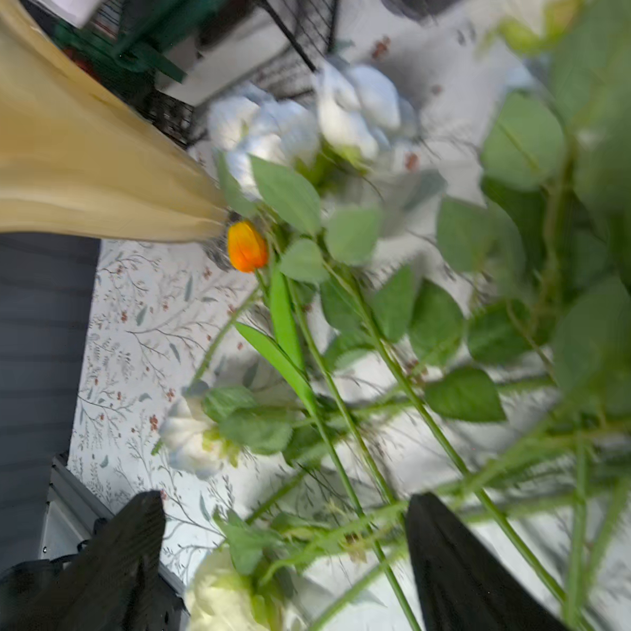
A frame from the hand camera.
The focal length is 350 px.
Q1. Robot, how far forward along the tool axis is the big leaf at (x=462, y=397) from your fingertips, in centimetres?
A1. 8 centimetres

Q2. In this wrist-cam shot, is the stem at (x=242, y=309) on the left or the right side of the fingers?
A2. left

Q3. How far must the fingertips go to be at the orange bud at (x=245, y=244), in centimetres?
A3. 23 centimetres

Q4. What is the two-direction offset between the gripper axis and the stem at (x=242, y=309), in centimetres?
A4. 5 centimetres left, 7 centimetres down

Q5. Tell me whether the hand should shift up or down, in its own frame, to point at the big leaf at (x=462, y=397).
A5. down

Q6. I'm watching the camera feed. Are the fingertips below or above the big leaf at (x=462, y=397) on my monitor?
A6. below

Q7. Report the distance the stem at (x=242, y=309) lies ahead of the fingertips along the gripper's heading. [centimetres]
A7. 25 centimetres

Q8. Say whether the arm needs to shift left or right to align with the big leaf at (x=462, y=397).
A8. right

